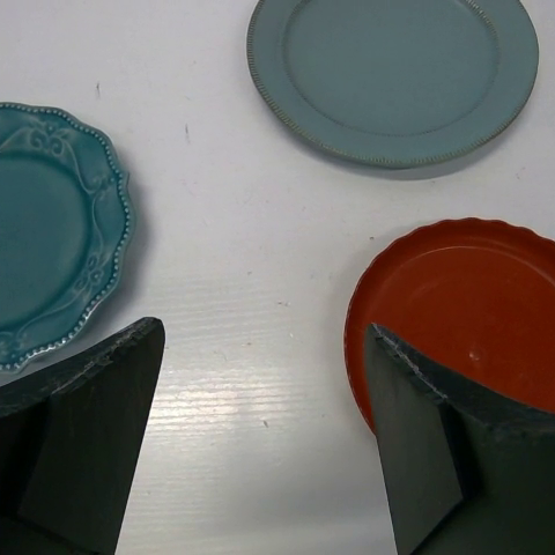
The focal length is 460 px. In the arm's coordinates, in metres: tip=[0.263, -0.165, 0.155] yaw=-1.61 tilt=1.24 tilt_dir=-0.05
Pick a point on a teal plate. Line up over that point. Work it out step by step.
Teal plate: at (20, 213)
Where the gripper would land: (266, 388)
Error right in the image ≈ -0.176 m
Error up in the image ≈ 0.119 m
Image right, in the arm's axes = (cos(yaw), sin(yaw)) = (cos(-1.61), sin(-1.61)) = (-0.039, -0.999)
Image up, in the arm's axes = (-sin(yaw), cos(yaw)) = (0.999, -0.039)
Move = error right × image right + error up × image up = -0.176 × (-0.039, -0.999) + 0.119 × (0.999, -0.039) = (0.126, 0.171) m
Target = tip + move = (0.263, -0.165) + (0.126, 0.171) = (0.389, 0.006) m
Length of the move = √(0.126² + 0.171²) = 0.212 m
Lined up already (within 0.02 m)? 0.212 ≥ 0.02, so no
